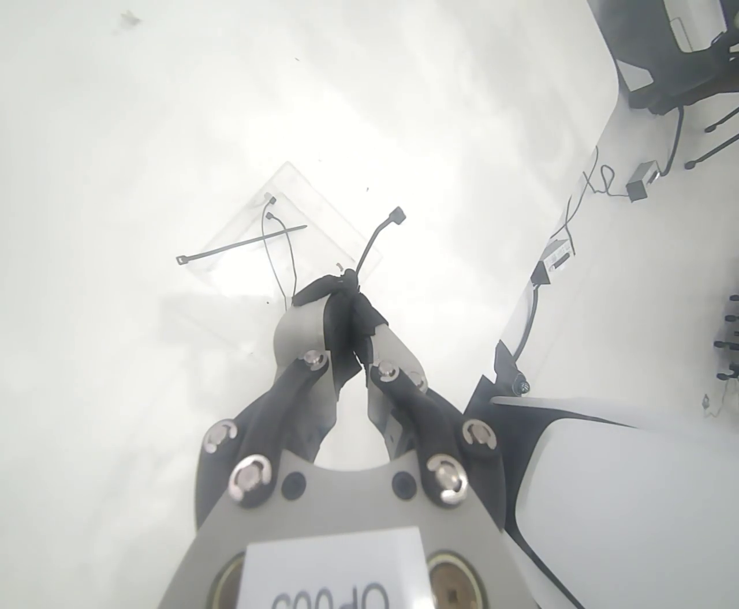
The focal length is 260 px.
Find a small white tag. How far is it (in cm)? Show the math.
Position in the image: (373, 570)
Opposite edges: (243, 568), (426, 568)
Apparent span = 426 − 243 = 183 px
True span ≈ 3.4 cm
Depth = focal length × true span / apparent span = 260 × 3.4 / 183 = 4.8 cm
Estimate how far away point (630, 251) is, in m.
1.713
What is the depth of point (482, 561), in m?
0.050
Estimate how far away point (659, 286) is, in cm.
187.3
